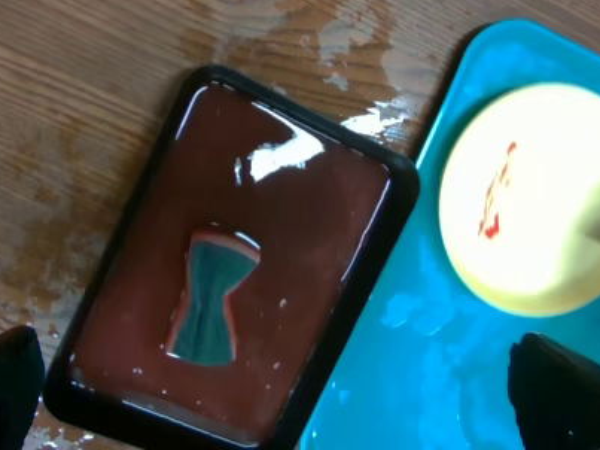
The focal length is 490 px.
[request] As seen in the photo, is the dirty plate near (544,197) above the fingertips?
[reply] yes
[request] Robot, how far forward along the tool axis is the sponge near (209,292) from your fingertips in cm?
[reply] 22.6 cm
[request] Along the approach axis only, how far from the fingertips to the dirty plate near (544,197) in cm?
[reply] 29.0 cm
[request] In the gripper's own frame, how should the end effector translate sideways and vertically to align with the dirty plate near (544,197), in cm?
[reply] right 22.5 cm and down 11.7 cm
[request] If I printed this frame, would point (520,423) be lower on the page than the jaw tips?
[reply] yes
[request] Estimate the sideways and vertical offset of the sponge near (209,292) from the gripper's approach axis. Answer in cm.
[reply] left 5.3 cm and down 16.7 cm
